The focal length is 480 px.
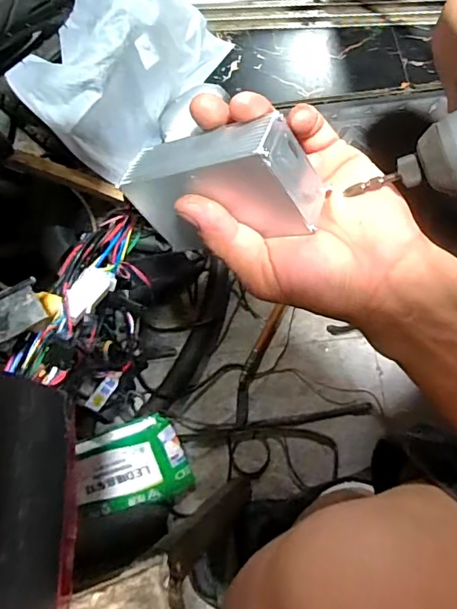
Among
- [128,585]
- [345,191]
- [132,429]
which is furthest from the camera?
[132,429]

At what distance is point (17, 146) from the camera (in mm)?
815

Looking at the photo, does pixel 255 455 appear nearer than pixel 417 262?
No

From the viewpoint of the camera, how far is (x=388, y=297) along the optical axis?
265 mm

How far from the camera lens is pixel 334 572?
239 mm

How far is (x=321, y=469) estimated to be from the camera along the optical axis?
0.729 metres

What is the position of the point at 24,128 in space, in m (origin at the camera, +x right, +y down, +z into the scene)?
(-0.332, -0.298, 0.793)

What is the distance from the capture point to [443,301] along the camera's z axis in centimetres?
25.9

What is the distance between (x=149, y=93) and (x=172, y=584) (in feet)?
2.058

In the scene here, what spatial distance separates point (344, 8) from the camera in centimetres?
78.7

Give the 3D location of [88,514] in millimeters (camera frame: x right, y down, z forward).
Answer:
(-167, 240, 760)

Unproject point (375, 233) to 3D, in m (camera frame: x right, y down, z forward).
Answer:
(0.083, -0.042, 0.261)

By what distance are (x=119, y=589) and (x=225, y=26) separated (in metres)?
0.820

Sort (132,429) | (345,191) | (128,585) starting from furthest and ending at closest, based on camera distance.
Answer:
1. (132,429)
2. (128,585)
3. (345,191)

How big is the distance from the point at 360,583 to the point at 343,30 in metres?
0.838

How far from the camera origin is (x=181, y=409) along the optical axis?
2.542ft

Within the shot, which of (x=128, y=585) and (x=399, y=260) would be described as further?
(x=128, y=585)

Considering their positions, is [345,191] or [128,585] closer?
[345,191]

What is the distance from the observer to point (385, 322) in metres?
0.271

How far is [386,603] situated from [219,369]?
1.844 feet

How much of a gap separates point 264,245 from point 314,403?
1.688ft

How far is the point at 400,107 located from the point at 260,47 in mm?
286

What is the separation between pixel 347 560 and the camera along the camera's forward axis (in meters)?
0.243
